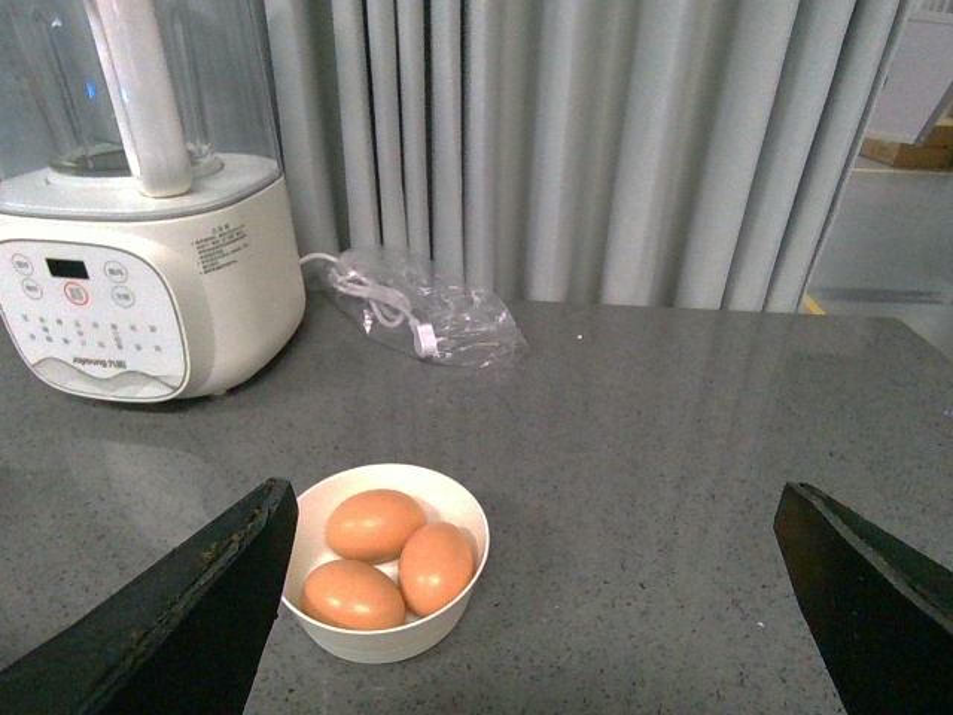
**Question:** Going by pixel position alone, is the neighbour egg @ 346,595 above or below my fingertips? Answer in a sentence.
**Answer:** The neighbour egg @ 346,595 appears below the fingertips in the frame.

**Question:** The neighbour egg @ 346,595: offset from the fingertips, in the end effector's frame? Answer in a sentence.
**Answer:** The TCP reaches the neighbour egg @ 346,595 after a tool-frame translation of 74 mm to the left, 180 mm down and 123 mm forward.

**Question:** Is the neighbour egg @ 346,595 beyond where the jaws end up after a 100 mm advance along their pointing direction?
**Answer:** Yes.

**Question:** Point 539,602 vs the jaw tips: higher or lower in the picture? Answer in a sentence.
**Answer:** Point 539,602 is lower in the picture.

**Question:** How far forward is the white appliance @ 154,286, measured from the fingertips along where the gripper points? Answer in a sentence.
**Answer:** It's 317 mm.

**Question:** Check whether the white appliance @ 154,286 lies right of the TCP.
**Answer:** No.

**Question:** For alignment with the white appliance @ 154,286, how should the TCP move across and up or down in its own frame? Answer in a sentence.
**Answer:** It's 241 mm to the left and 93 mm down.

